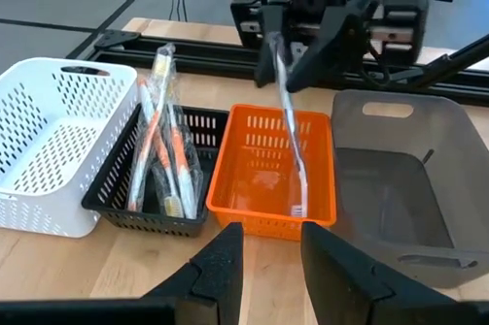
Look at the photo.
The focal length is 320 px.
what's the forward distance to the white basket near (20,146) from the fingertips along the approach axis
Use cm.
It's 26.4 centimeters.

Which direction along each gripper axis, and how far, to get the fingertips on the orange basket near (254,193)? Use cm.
Measured from the fingertips in the tool frame, the orange basket near (254,193) lies 0.4 centimeters right, 8.2 centimeters down and 23.0 centimeters forward.

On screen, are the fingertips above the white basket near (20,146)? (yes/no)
No.

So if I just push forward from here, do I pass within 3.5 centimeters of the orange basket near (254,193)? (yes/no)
no

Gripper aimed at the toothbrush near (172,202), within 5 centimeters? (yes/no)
no

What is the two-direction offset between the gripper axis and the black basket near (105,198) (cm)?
To line the gripper up with the black basket near (105,198) in its own frame, it should move 14.1 centimeters left and 6.6 centimeters down.

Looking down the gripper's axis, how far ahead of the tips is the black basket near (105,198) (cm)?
About 17.9 centimeters along the axis.

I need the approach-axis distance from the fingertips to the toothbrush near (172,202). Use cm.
Roughly 19.7 centimeters ahead of the tips.

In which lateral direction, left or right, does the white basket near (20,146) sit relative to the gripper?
It's left for the white basket near (20,146).

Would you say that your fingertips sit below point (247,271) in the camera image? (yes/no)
No.

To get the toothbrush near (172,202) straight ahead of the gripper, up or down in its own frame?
In the gripper frame, the vertical direction toward the toothbrush near (172,202) is down.

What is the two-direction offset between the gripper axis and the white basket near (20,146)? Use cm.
To center the white basket near (20,146) on the tool axis, the gripper moves 27.3 centimeters left and 3.7 centimeters down.

